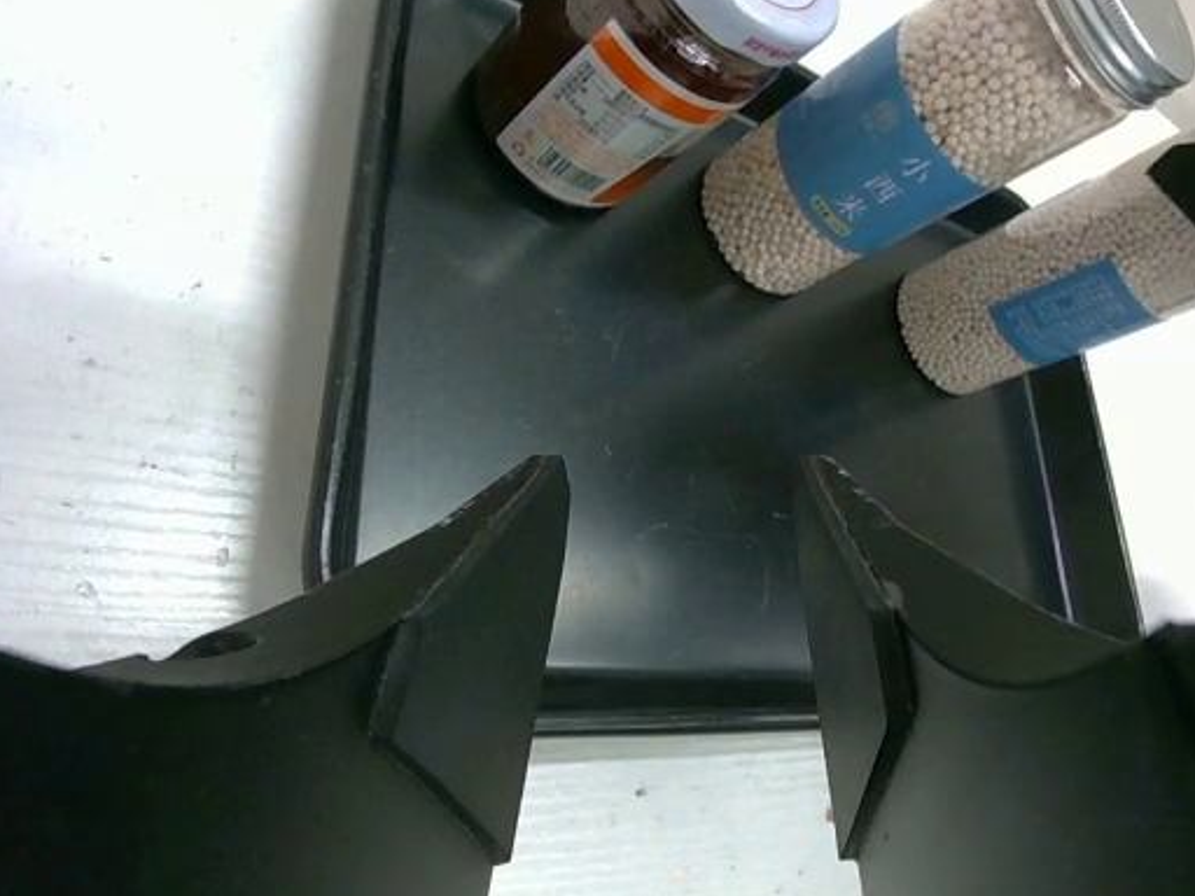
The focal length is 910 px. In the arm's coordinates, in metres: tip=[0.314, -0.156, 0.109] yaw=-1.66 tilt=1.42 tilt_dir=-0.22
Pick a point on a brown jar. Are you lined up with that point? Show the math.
Brown jar: pixel (654, 26)
Where the gripper would land if lowered vertically: (422, 591)
Offset right in the picture: about 0.002 m
Offset up in the picture: about 0.120 m
Picture right, in the arm's axes = (cos(yaw), sin(yaw)) = (cos(-1.66), sin(-1.66)) = (-0.089, -0.996)
Picture up, in the arm's axes = (-sin(yaw), cos(yaw)) = (0.996, -0.089)
Move = offset right * picture right + offset up * picture up = 0.002 * (-0.089, -0.996) + 0.120 * (0.996, -0.089) = (0.119, -0.013) m
Target = tip + move = (0.314, -0.156) + (0.119, -0.013) = (0.433, -0.169) m
Length of the move = sqrt(0.119^2 + (-0.013)^2) = 0.120 m
Lined up (within 0.02 m)? 0.120 >= 0.02, so no
